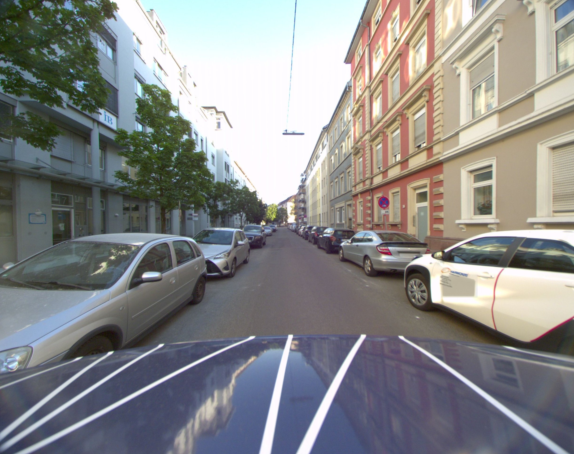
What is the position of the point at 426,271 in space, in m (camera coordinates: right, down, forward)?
(2.41, 0.76, 3.65)

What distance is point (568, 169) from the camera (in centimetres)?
512

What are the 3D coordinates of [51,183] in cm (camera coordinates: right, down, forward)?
(-1018, -186, 956)

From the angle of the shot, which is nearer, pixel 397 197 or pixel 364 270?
pixel 364 270

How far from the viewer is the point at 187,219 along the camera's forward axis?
2469 centimetres

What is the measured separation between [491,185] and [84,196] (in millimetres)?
17604

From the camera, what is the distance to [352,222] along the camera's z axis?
2079 cm

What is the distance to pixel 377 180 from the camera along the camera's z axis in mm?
15168

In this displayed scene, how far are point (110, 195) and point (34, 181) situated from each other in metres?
3.83

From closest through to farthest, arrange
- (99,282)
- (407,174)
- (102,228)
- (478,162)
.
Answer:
(99,282) < (478,162) < (407,174) < (102,228)

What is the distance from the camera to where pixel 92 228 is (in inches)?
421

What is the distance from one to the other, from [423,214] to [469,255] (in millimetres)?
8937

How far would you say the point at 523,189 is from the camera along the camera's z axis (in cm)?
595

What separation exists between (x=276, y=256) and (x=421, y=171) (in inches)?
331

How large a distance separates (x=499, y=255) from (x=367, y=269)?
13.0ft

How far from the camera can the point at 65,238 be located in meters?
12.3

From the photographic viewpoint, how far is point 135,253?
3.04 meters

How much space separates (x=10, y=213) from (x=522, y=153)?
17.1 m

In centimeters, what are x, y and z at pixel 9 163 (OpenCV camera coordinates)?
(-885, -201, 706)

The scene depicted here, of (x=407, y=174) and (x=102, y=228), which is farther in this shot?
(x=102, y=228)

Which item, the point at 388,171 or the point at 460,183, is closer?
the point at 460,183

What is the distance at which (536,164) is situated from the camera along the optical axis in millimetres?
5622

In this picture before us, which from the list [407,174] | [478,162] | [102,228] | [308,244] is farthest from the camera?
[308,244]
